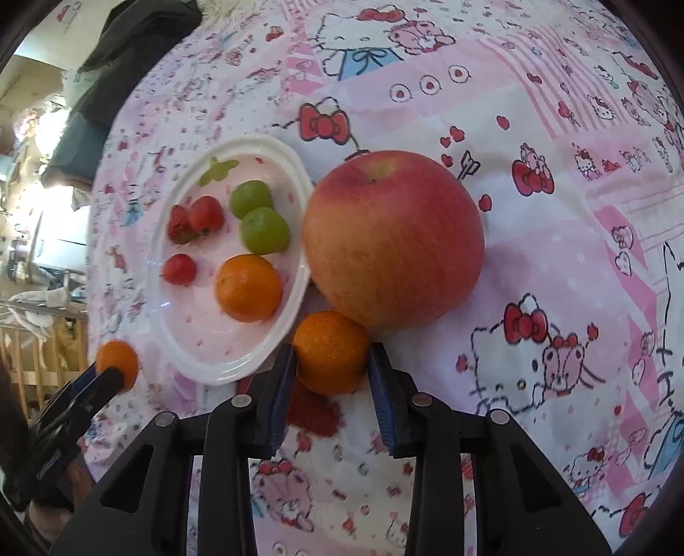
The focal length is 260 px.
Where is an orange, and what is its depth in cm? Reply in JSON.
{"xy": [331, 344], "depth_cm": 11.4}
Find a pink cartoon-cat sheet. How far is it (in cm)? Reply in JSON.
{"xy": [447, 87], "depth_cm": 11.9}
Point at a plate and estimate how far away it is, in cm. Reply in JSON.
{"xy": [212, 348], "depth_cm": 19.1}
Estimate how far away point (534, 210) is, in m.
0.099
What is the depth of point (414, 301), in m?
0.094
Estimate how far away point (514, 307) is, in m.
0.098
